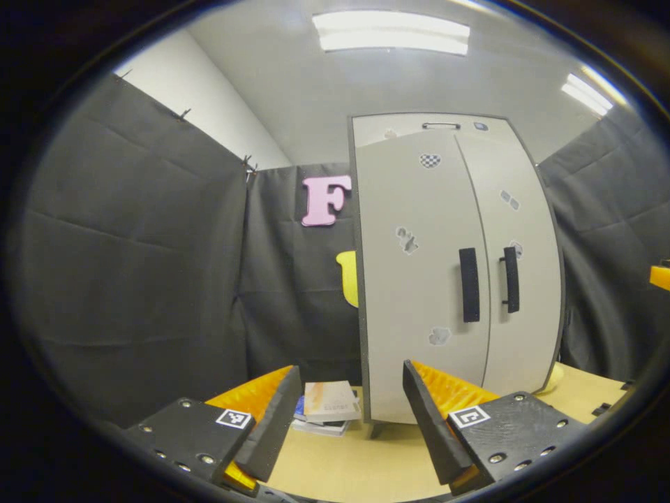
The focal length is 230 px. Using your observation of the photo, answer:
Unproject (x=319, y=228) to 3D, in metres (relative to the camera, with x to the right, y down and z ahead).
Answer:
(-0.081, -0.139, 1.196)

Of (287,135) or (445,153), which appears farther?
(287,135)

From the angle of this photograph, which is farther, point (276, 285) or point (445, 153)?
point (276, 285)

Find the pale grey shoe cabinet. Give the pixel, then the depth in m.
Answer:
[419, 280], 0.389 m

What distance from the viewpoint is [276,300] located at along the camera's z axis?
1.081 meters

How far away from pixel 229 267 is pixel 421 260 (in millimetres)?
1019

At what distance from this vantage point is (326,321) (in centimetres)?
105.1

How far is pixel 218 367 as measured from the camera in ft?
2.726

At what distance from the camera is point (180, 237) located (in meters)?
0.838

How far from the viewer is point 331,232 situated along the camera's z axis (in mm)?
1186

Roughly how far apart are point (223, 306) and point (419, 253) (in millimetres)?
1017

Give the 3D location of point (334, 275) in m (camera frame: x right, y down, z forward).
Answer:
(-0.002, 0.138, 1.119)

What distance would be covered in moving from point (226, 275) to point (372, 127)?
1.035m

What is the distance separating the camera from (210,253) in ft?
3.329

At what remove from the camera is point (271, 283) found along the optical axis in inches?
43.55

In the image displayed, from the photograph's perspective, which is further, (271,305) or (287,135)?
(287,135)

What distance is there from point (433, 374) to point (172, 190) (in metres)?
1.135

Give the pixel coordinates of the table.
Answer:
[345,468]

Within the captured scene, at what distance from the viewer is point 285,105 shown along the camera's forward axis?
189.4 centimetres
